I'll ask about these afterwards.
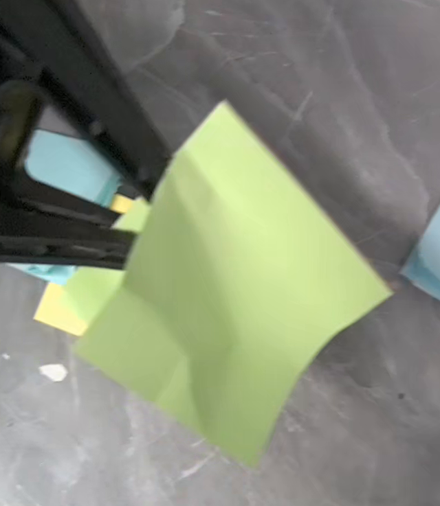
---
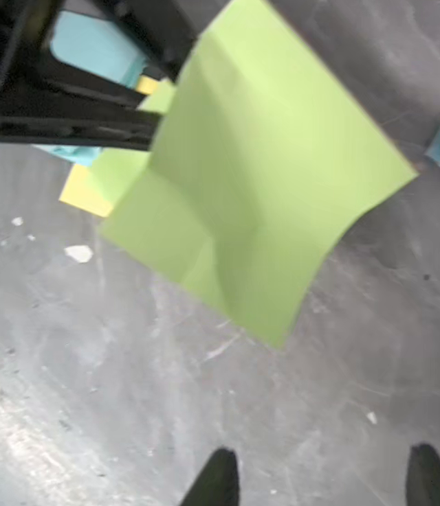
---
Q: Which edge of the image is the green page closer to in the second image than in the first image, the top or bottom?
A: Top.
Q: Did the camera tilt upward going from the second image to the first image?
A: Yes.
